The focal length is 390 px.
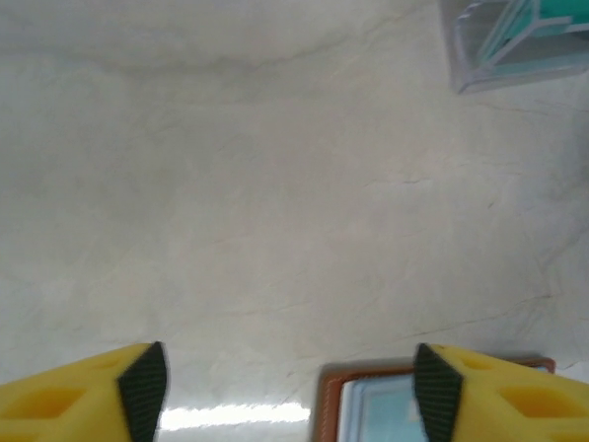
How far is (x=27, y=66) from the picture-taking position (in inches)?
5.26

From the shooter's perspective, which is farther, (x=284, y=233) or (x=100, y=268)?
(x=284, y=233)

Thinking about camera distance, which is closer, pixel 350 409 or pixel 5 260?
pixel 5 260

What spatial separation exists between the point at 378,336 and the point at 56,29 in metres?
0.190

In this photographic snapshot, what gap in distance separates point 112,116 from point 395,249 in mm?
141

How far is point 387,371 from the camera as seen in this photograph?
0.197 meters

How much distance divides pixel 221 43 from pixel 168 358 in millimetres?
131

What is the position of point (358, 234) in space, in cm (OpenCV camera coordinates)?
(3.1, 0.6, 18.8)

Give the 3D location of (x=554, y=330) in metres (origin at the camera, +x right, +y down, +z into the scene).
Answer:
(0.165, 0.069, 0.246)

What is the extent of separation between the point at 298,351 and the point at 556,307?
0.177 m

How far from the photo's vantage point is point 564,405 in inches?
2.66

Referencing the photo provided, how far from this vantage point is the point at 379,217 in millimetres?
192

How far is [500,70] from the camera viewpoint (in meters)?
0.204

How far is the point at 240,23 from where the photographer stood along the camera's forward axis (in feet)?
0.528

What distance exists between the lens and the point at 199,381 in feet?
0.536

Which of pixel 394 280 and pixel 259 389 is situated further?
pixel 394 280

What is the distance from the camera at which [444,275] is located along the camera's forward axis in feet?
0.687
